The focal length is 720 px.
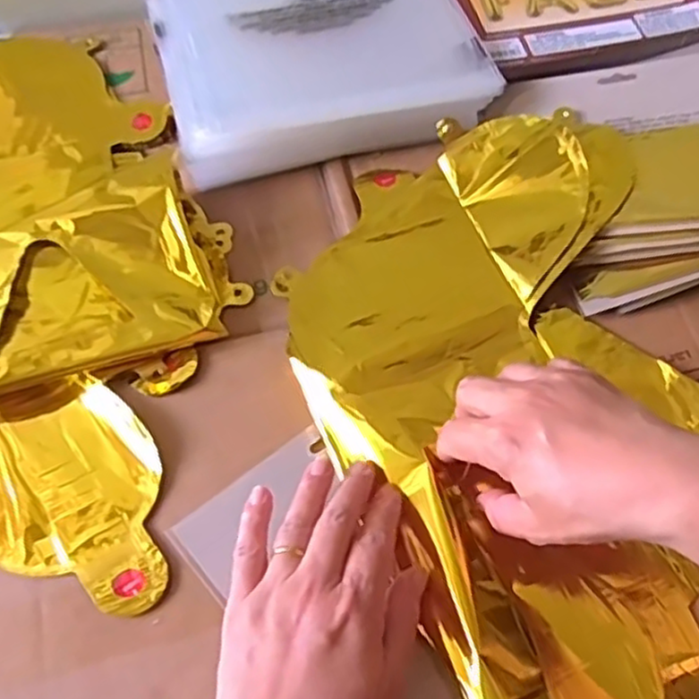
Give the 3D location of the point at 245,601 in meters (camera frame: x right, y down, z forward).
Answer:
(-0.047, 0.118, 0.338)

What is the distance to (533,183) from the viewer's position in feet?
1.55

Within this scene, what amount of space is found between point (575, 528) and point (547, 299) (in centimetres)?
18.7

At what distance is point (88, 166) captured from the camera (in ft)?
1.81

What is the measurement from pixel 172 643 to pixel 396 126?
36.2cm

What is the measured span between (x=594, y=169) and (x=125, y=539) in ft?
1.21

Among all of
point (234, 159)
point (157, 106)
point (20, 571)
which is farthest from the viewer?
point (157, 106)

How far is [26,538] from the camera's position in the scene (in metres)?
0.41

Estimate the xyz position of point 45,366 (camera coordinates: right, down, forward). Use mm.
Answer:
(-169, 12, 444)

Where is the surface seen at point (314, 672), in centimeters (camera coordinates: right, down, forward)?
(-1.4, 13.8, 30.0)

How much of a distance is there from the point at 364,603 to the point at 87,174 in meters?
0.37

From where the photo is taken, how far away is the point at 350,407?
41.3cm

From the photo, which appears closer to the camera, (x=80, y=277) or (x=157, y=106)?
(x=80, y=277)

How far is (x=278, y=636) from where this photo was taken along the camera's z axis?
31.5 cm

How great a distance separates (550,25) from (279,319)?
33.6 cm

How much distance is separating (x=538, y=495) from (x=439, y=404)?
0.375ft

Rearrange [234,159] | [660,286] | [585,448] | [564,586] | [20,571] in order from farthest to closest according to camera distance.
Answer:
[234,159]
[660,286]
[20,571]
[564,586]
[585,448]

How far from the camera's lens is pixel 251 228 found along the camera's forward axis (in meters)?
0.52

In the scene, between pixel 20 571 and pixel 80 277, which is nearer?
pixel 20 571

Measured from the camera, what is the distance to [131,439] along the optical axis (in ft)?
1.38

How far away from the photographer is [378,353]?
0.44 meters

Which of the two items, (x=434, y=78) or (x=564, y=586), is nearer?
(x=564, y=586)

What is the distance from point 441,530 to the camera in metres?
0.37
